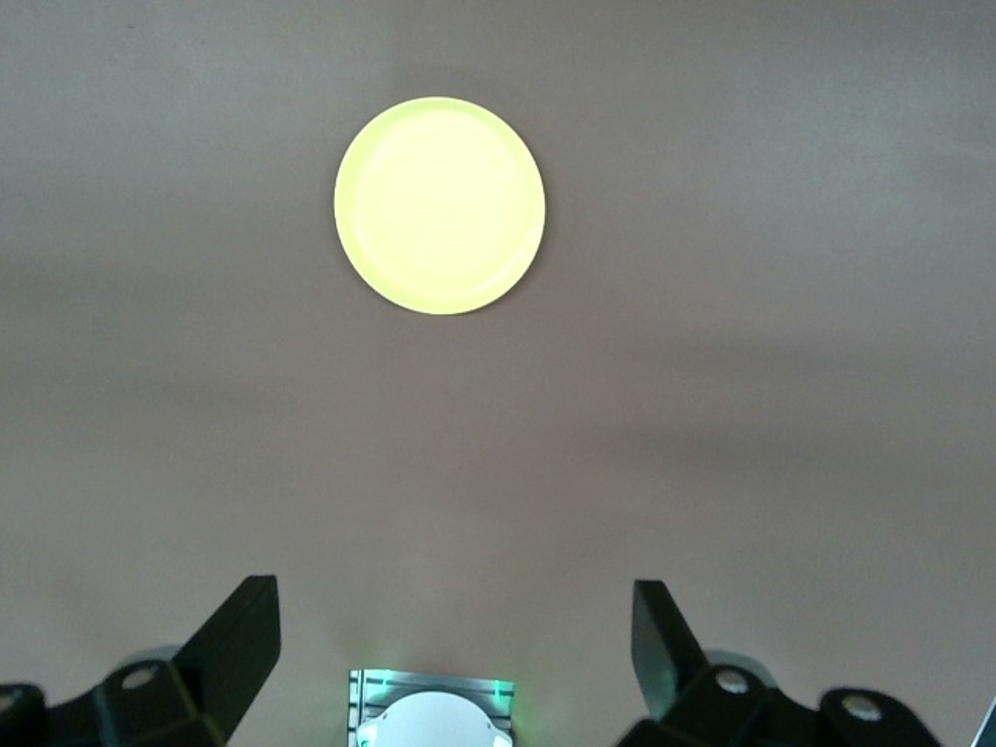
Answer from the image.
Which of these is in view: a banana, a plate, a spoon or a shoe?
Plate
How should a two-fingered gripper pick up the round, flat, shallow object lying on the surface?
Grip it gently by its rim, with one finger on either side of the edge.
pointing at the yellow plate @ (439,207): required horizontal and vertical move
left: 41 millimeters, up: 166 millimeters
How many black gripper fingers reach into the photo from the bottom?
Two fingers
